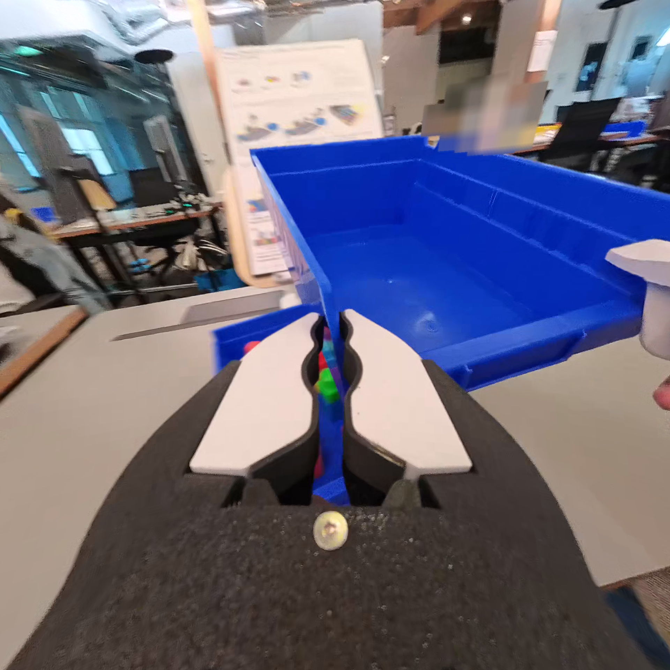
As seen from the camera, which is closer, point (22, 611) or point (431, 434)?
point (431, 434)

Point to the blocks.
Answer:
(328,384)

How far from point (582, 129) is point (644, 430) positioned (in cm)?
300.1

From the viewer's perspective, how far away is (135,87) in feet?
15.793

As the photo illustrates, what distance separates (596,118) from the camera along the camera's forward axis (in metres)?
2.165

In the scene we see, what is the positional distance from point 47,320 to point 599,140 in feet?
12.518

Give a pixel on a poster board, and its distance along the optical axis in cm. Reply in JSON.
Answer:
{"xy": [300, 109], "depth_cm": 52.4}

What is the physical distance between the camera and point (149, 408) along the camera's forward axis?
464 mm

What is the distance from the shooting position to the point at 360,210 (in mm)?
361

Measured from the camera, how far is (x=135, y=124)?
4987 mm

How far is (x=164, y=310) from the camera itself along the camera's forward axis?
0.756 metres

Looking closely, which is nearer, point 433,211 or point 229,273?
point 433,211

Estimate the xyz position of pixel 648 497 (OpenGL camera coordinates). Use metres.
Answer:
(0.318, -0.165, -0.285)

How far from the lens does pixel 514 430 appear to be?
0.361m

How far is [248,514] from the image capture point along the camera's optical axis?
51 mm

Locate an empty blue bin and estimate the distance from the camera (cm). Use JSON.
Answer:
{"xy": [453, 275], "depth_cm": 29.0}

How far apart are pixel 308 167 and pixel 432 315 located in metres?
0.220

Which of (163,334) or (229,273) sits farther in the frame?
(229,273)

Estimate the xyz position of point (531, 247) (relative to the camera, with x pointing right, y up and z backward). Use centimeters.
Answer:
(16.5, 7.3, -23.5)

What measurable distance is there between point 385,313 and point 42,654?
23.5 cm
